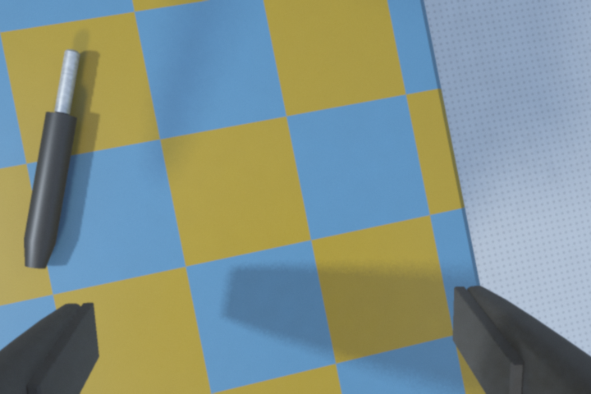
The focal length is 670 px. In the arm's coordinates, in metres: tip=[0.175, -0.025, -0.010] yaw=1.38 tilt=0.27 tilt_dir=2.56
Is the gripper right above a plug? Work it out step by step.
Plug: at (52, 171)
Going straight down, the gripper lands at: (260, 298)
Gap right in the image ≈ -0.055 m
Gap up in the image ≈ 0.038 m
Image right, in the arm's axes = (cos(yaw), sin(yaw)) = (cos(1.38), sin(1.38)) = (0.190, 0.982)
Image up, in the arm's axes = (-sin(yaw), cos(yaw)) = (-0.982, 0.190)
Move = gap right * image right + gap up * image up = -0.055 * (0.190, 0.982) + 0.038 * (-0.982, 0.190) = (-0.048, -0.047) m
New position = tip + move = (0.175, -0.025) + (-0.048, -0.047) = (0.127, -0.072) m
Length of the move = sqrt((-0.048)^2 + (-0.047)^2) = 0.067 m
Lined up (within 0.02 m)? 0.067 >= 0.02, so no
